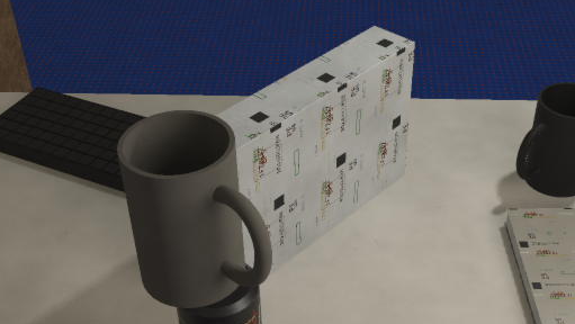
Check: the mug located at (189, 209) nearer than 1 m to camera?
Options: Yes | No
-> Yes
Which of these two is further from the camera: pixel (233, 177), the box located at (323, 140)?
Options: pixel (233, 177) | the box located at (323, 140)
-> the box located at (323, 140)
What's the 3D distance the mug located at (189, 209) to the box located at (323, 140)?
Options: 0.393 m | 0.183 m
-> 0.393 m
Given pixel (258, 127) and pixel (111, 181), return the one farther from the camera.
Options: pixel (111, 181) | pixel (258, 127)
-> pixel (111, 181)
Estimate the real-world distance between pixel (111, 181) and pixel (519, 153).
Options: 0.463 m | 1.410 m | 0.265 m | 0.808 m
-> 0.463 m
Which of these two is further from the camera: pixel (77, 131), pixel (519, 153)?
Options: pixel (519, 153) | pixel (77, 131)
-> pixel (77, 131)
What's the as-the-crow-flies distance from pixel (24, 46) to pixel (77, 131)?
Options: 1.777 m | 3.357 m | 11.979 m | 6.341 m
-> 1.777 m
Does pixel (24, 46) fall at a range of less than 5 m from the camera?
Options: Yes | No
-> Yes
